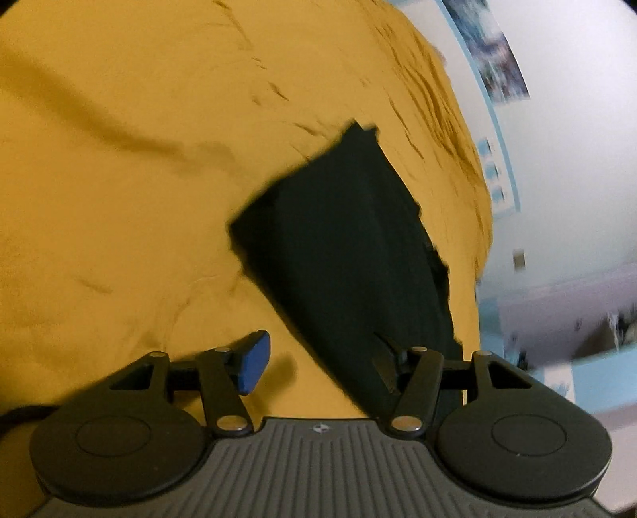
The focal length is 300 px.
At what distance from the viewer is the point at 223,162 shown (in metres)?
0.164

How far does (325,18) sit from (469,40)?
149.8cm

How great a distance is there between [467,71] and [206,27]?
1835 mm

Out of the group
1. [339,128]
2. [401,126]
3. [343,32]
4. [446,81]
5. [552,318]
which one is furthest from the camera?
[552,318]

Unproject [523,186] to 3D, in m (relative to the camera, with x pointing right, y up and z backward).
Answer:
(1.419, 0.582, -1.658)

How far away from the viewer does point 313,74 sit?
305 mm

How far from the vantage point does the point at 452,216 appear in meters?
1.187

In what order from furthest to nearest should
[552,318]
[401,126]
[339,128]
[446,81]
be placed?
[552,318] > [446,81] > [401,126] > [339,128]

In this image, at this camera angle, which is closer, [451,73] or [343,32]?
[343,32]

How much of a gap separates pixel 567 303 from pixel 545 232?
1.836 feet

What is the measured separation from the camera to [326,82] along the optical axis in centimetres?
33.8

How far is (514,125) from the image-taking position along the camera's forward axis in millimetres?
1443

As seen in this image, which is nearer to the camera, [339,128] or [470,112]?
[339,128]

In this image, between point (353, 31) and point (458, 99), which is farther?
point (458, 99)

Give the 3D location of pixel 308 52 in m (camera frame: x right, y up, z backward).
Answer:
(-0.016, 0.281, -0.307)

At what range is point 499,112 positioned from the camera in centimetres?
143.2

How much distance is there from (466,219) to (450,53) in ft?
3.388

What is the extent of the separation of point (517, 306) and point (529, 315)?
5.95 inches

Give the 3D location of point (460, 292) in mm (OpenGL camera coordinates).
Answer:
(472, -77, -921)

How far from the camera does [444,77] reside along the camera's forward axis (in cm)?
120.8

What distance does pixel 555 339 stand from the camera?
5.839 feet

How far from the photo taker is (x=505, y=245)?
197.0 cm

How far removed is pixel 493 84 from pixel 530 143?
0.464 meters
